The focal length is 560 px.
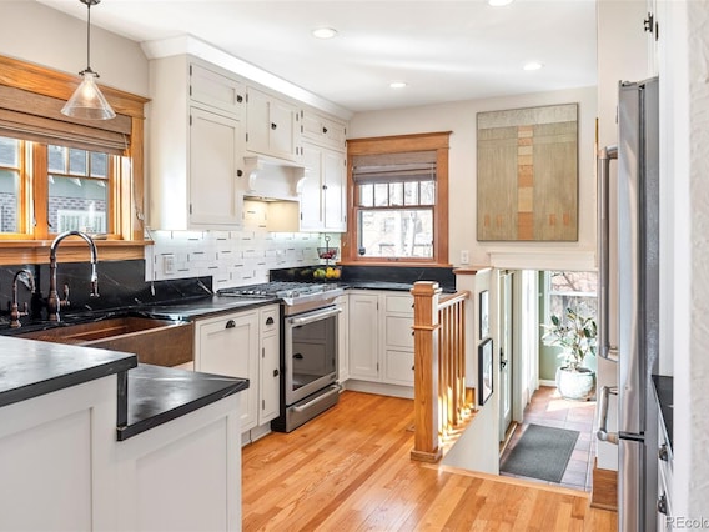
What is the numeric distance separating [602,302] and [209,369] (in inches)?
86.1

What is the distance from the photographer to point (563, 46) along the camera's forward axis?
3643 millimetres

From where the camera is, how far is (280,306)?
391 cm

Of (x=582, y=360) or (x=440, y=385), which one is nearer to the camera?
(x=440, y=385)

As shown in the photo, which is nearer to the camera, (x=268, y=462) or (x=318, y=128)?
(x=268, y=462)

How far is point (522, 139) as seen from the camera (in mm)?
4781

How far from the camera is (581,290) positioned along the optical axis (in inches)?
263

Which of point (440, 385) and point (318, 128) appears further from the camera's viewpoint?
point (318, 128)

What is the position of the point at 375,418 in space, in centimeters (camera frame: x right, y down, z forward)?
(16, 116, 428)

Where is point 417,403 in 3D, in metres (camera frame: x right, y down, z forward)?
(0.37, 0.82, 3.34)

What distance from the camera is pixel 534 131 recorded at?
15.6ft

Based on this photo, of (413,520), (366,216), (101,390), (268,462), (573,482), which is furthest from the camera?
(366,216)

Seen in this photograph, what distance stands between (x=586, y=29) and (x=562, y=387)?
4.23 meters

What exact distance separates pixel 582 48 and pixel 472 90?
3.73ft

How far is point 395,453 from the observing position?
11.6ft

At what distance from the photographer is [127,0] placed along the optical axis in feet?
9.39

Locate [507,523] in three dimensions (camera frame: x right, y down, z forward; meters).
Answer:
(0.70, 1.18, 2.59)

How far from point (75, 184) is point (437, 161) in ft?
10.0

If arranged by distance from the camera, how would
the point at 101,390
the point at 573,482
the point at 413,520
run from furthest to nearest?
the point at 573,482 > the point at 413,520 > the point at 101,390

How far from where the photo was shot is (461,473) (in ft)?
10.3

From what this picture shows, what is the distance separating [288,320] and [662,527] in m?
2.82

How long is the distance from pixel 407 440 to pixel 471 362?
923mm

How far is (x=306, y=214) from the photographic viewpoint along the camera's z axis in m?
4.81
